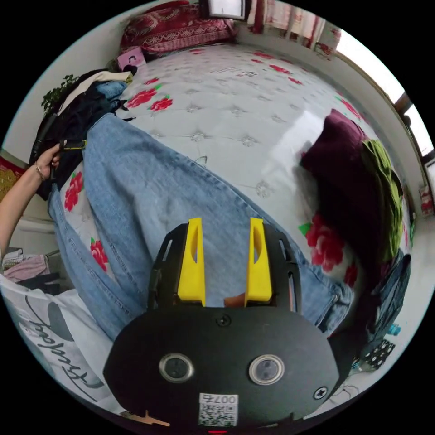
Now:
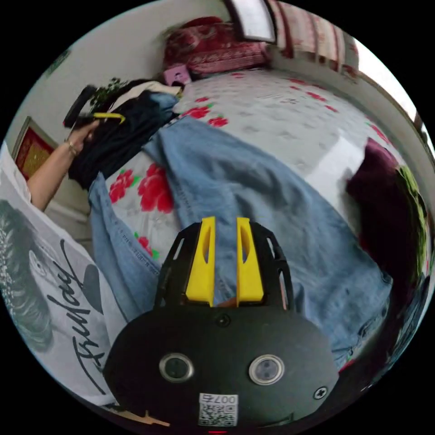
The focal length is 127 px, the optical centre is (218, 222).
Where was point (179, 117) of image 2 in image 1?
[125, 104]
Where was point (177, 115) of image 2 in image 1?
[123, 102]
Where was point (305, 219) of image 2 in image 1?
[250, 201]
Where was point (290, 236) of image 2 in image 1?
[233, 221]
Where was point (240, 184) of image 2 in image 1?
[178, 171]
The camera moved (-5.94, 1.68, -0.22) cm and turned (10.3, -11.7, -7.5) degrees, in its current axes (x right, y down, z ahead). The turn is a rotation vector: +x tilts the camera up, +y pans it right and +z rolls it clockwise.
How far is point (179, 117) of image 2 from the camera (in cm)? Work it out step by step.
In image 1: (125, 104)
Lens distortion: too large to triangulate
Estimated depth ≈ 40.4 cm
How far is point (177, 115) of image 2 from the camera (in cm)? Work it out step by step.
In image 1: (123, 102)
Lens distortion: too large to triangulate
Estimated depth ≈ 40.9 cm
